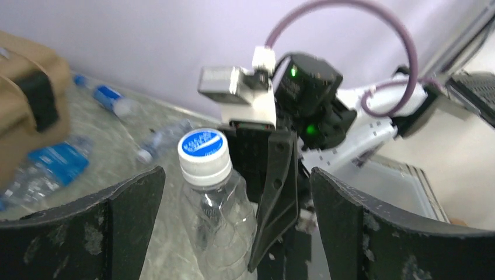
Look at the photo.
<question>How is the blue label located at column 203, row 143 positioned relative to the gripper's fingertips? Answer with x, y, z in cm, where the camera axes are x forward, y right, z down.</question>
<answer>(0.4, -2.0, -1.6)</answer>
